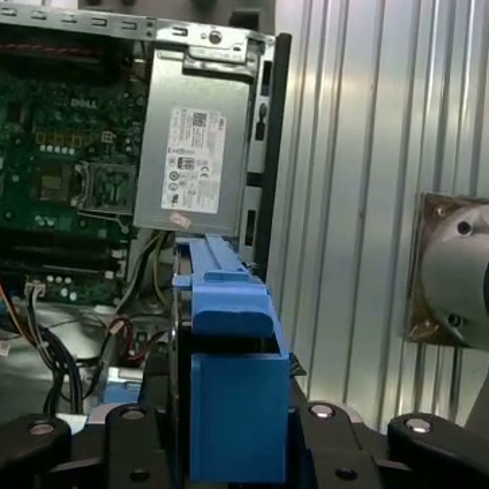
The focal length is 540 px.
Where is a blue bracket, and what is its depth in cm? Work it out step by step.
Location: (241, 387)
Edge pixels: (191, 363), (289, 355)
Apparent size = sqrt((289 - 191)**2 + (363 - 355)**2) = 98 px
Physical size ~ 2.2 cm
Distance from the camera = focal length * physical size / apparent size = 540 * 2.2 / 98 = 12.1 cm
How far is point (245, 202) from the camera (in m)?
0.396
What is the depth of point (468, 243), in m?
0.513
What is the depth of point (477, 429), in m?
0.402
